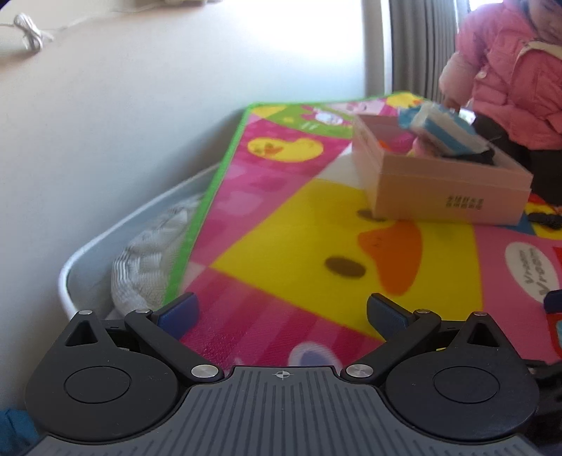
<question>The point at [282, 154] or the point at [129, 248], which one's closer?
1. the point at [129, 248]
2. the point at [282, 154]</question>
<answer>1</answer>
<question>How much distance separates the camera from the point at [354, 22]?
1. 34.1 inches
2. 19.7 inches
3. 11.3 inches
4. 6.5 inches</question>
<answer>1</answer>
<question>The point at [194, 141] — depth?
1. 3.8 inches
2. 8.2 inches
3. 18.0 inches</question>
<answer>3</answer>
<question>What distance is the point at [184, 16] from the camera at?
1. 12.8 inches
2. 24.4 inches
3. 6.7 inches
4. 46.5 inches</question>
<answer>1</answer>
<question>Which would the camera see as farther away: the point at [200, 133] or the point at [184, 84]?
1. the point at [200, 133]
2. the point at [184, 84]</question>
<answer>1</answer>
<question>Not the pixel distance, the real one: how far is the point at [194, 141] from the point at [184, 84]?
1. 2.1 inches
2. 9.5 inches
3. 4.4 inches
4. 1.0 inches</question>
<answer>3</answer>
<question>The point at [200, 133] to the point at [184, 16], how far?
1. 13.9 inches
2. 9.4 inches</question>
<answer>2</answer>
